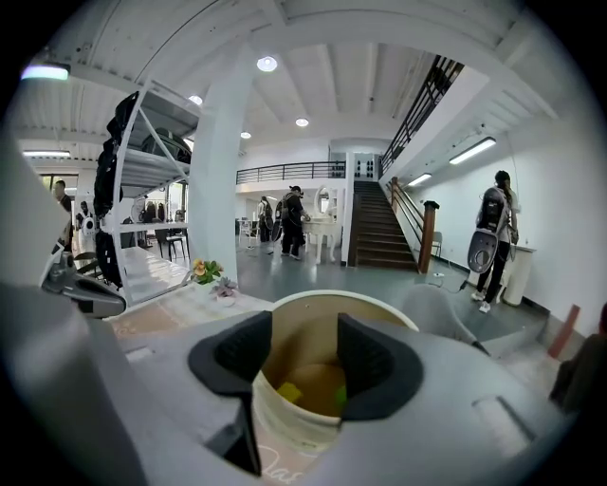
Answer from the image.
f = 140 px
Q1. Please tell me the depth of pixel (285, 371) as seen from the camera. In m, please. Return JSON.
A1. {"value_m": 0.21}

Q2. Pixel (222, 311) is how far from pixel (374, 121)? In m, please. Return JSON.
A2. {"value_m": 6.96}

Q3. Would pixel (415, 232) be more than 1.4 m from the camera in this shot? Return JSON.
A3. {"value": true}

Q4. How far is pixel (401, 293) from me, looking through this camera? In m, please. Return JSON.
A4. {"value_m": 1.53}

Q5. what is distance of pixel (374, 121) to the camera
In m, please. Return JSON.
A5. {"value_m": 4.26}

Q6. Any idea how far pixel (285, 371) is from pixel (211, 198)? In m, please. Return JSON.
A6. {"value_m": 0.90}

